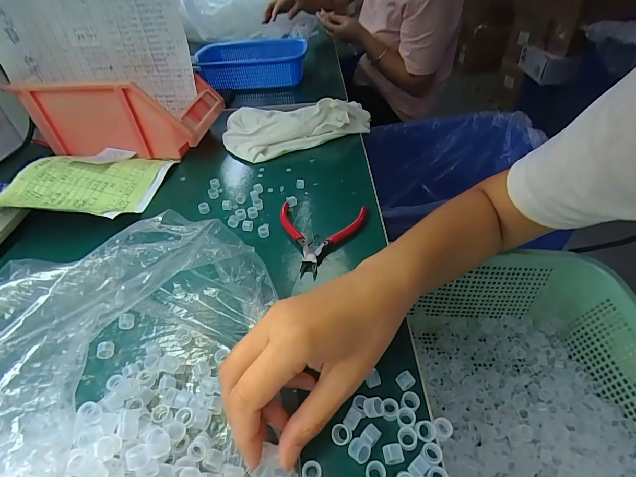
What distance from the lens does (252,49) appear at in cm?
75.2

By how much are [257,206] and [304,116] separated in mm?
200

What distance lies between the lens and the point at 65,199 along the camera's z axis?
0.404m

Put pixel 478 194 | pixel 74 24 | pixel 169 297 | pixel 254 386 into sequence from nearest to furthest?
pixel 254 386
pixel 169 297
pixel 478 194
pixel 74 24

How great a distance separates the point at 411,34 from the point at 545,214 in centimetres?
77.1

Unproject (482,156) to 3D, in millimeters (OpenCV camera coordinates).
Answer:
(484, -242, 980)

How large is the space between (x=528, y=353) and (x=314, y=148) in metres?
0.397

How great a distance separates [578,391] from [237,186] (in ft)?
1.511

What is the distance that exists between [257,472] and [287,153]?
412 mm

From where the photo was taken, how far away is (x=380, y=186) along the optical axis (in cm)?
98.0

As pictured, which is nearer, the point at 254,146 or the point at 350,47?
the point at 254,146

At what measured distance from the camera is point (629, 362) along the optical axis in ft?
1.096

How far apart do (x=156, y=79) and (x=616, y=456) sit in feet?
2.458

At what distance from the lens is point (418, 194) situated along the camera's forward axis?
3.349ft

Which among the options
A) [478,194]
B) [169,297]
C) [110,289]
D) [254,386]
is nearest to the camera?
[254,386]

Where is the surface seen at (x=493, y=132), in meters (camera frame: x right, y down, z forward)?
(0.502, -0.303, 0.953)

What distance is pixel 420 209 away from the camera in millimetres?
649

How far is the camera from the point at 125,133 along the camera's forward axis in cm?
47.6

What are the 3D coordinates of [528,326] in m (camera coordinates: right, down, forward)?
(0.265, 0.111, 0.419)

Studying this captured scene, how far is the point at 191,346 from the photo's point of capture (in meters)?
0.276

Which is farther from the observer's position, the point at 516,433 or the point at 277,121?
the point at 277,121

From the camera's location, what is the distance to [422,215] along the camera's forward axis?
2.143 ft

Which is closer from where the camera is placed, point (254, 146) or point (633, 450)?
point (633, 450)
